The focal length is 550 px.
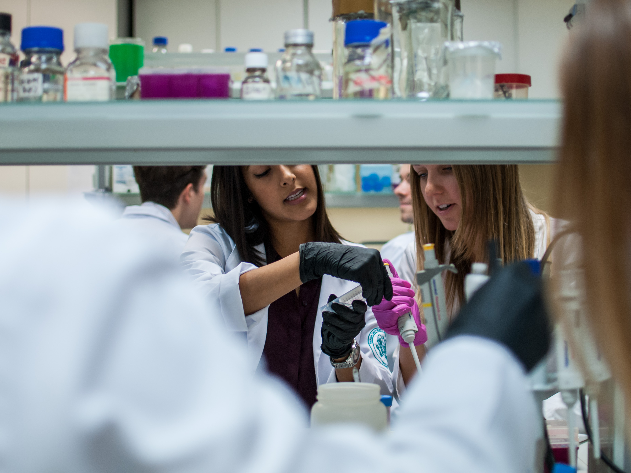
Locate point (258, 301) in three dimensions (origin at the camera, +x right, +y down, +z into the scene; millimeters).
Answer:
(-149, 170, 1443)

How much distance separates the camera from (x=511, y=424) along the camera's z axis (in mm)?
488

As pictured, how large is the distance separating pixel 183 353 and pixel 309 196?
1.33 metres

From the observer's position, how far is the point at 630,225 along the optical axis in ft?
1.76

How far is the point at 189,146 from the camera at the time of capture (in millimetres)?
684

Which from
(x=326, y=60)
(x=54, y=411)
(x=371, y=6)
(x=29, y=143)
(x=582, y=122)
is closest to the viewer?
(x=54, y=411)

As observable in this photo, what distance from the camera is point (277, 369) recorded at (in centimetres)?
154

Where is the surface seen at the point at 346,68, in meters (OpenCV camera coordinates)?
(0.04, -0.24, 0.79)

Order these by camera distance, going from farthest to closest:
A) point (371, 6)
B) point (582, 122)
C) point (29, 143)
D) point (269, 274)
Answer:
point (269, 274), point (371, 6), point (29, 143), point (582, 122)

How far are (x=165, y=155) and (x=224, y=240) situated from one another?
0.97 m

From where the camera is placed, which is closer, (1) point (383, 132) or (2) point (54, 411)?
(2) point (54, 411)

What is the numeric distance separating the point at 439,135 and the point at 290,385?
3.31ft

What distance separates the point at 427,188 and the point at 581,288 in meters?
1.03

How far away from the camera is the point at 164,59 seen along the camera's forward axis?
244 centimetres

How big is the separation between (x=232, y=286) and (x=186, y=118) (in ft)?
2.55

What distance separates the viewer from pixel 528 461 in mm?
625

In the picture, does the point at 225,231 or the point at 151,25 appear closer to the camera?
the point at 225,231

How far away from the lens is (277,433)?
434 millimetres

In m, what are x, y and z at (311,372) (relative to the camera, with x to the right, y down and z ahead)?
(-0.01, 0.38, 1.55)

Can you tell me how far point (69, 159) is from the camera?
743 millimetres

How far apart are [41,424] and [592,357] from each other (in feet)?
2.02

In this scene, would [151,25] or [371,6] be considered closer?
[371,6]

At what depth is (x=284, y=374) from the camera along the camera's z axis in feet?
5.02
